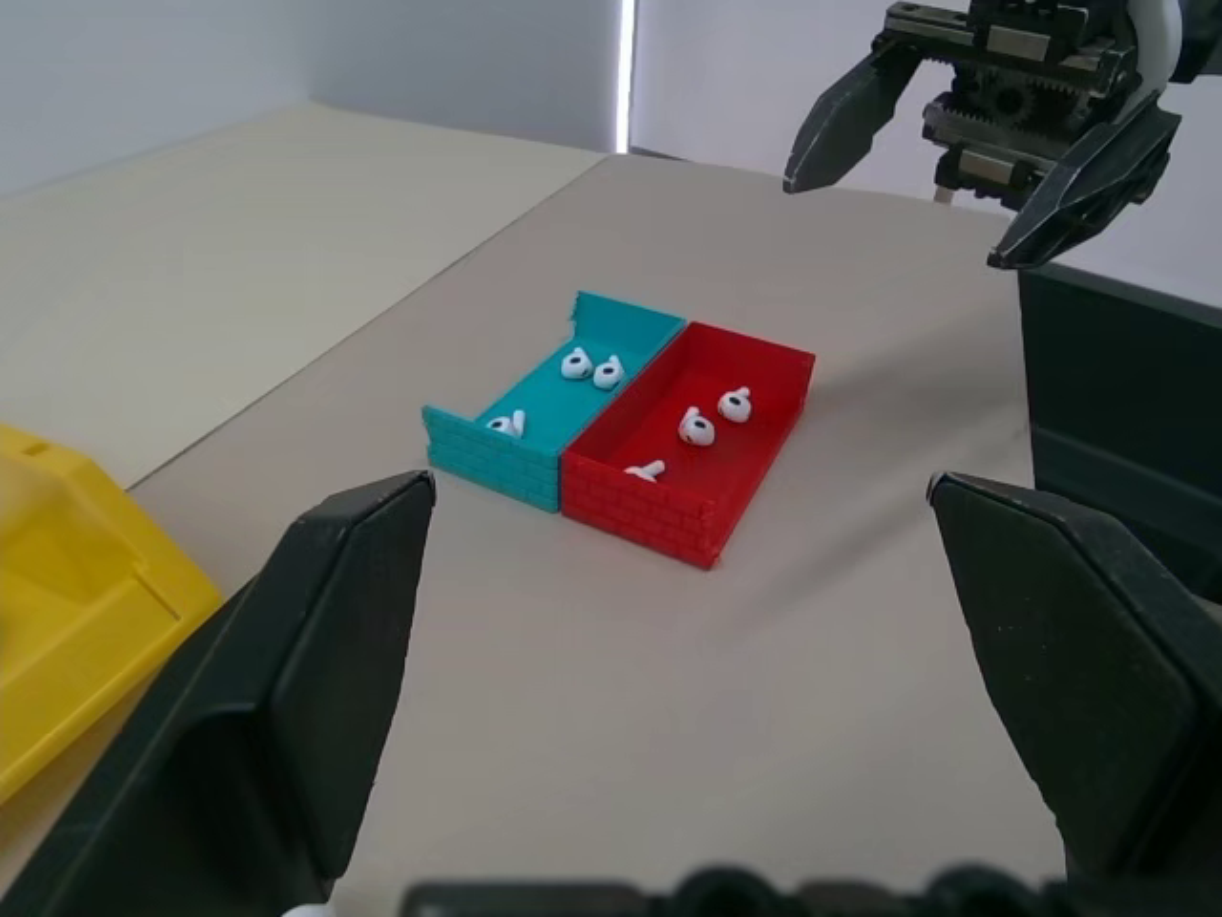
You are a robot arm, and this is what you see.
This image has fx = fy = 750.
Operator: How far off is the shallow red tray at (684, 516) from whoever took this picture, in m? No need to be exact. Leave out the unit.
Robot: 0.30
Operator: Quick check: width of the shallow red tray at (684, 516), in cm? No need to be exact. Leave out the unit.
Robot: 8
